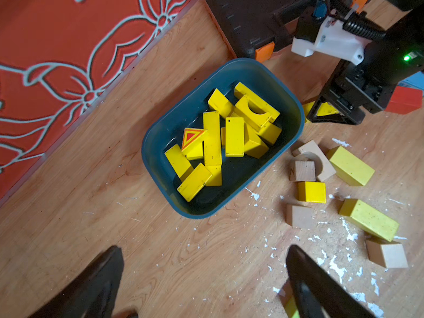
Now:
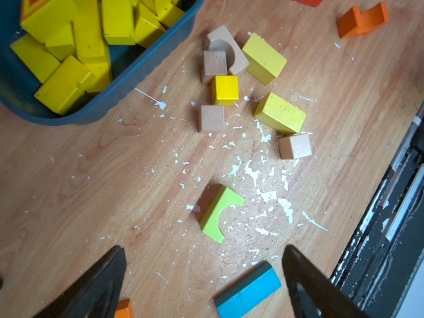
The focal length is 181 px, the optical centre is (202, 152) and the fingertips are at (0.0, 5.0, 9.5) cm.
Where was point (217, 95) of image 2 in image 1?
[306, 197]
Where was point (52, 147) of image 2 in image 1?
[177, 220]
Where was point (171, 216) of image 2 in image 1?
[259, 294]
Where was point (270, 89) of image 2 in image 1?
[356, 190]
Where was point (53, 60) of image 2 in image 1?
[187, 162]
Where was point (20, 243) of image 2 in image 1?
[151, 288]
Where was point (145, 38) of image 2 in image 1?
[250, 150]
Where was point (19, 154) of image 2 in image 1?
[157, 222]
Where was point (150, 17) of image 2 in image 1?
[255, 136]
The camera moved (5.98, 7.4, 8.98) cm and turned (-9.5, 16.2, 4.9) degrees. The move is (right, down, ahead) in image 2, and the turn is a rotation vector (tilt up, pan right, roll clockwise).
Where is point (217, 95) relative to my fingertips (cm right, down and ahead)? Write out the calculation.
Same point in image 1: (306, 197)
Lens distortion: small, but non-square pixels can throw off triangulation
Estimated depth ≈ 23.0 cm
Right of the camera ≈ 1.9 cm
Down from the camera ≈ -6.8 cm
Offset = (right, down, depth) - fingertips = (1.9, -6.8, 23.0) - (0.0, 5.0, 9.5) = (1.9, -11.8, 13.5) cm
If I closed now, would that point be between the fingertips? no
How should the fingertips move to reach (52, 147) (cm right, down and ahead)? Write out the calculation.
Same point in image 1: (177, 220)
Lens distortion: small
With the camera's turn undone = (177, 220) rotated by (9.5, -16.2, -4.9) degrees = (129, 195)
Parallax in x = 129 - 52 = 77 px
Pixels from centre = 129 - 202 = -73 px
Depth = (focal length * move right - pixels from centre * move ahead) / parallax = (181 * 5.98 - (-73) * 8.98) / 77 = (1082.38 - (-655.54)) / 77 = 1737.92 / 77 = 22.6 cm
Right of the camera ≈ -18.9 cm
Down from the camera ≈ -0.6 cm
Offset = (right, down, depth) - fingertips = (-18.9, -0.6, 22.6) - (0.0, 5.0, 9.5) = (-18.9, -5.6, 13.1) cm
If I closed now, would that point be between the fingertips? no
